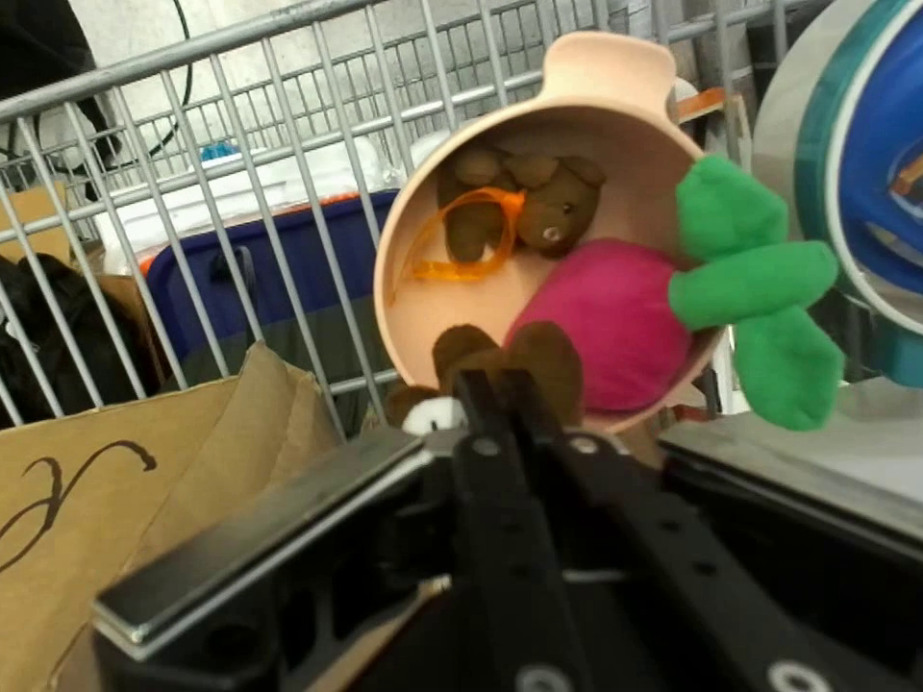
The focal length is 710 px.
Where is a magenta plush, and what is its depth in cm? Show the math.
Pixel: (608, 317)
Edge pixels: (552, 271), (676, 375)
Size in pixels = sqrt((676 - 552)^2 + (375 - 271)^2) = 162 px
Real size ≈ 5.5 cm
Distance = focal length * real size / size in pixels = 710 * 5.5 / 162 = 24.1 cm
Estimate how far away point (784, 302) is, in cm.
20.6
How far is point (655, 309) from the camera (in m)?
0.228
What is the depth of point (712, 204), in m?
0.212
